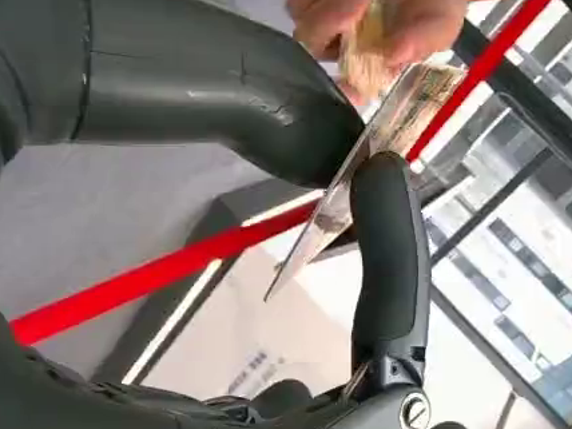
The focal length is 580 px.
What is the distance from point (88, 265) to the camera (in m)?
2.905

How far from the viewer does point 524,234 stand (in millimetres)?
3732

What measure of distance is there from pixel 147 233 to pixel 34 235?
2.588 ft

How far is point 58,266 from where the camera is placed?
2.690 meters

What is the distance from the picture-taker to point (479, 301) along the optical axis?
3962 mm

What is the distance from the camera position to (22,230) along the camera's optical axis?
229.6cm

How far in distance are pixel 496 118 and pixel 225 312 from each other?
2178 millimetres

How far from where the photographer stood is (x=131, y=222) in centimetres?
289.8

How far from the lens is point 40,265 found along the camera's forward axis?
8.455 feet

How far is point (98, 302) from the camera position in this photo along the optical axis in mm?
986

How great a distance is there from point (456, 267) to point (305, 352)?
4.036ft

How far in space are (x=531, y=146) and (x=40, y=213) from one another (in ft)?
9.312

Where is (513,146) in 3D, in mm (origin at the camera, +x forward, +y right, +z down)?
(3635, 1491, -448)

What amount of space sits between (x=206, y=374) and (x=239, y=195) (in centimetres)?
122.8

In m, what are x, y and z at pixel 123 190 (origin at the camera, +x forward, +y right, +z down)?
(2.616, -0.684, -0.099)

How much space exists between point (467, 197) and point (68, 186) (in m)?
2.527

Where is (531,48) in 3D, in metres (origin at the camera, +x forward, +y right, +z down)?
(3.642, 1.608, -1.090)

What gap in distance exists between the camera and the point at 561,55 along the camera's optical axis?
3572 millimetres
